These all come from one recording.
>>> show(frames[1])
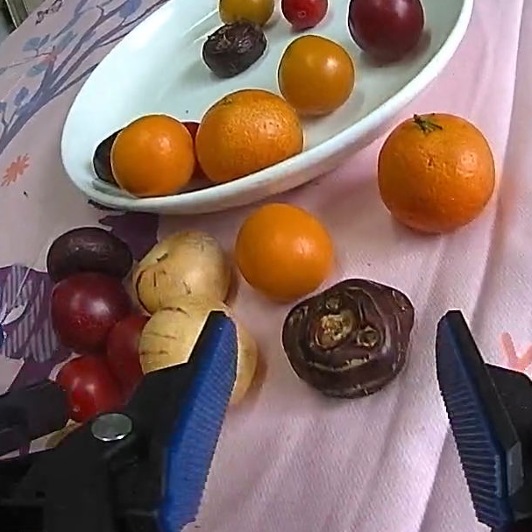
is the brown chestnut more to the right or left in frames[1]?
right
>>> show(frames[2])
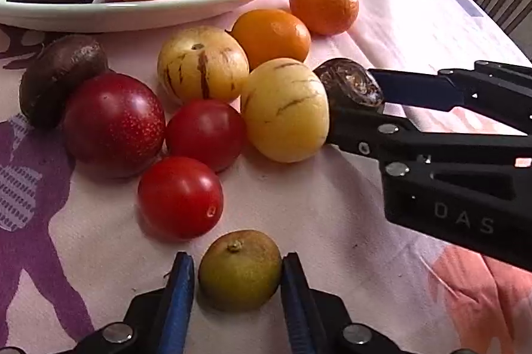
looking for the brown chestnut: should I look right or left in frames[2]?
left
